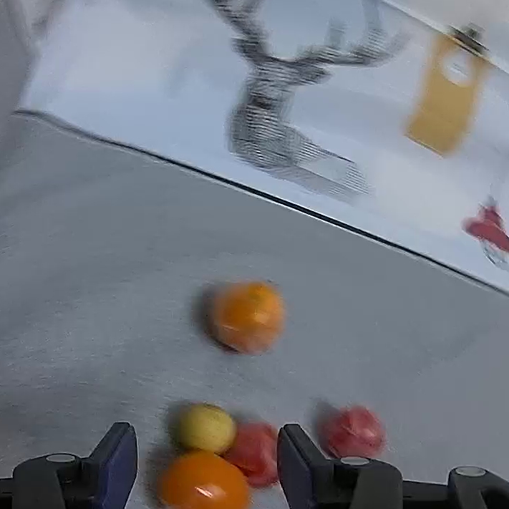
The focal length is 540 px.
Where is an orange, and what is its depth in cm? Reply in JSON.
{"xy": [203, 489], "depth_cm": 22.4}
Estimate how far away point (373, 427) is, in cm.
27.8
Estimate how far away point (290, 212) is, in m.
0.378
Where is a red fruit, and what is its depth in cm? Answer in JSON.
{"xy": [354, 430], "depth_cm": 27.7}
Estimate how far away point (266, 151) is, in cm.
40.2
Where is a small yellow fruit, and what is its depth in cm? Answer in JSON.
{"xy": [207, 427], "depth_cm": 24.7}
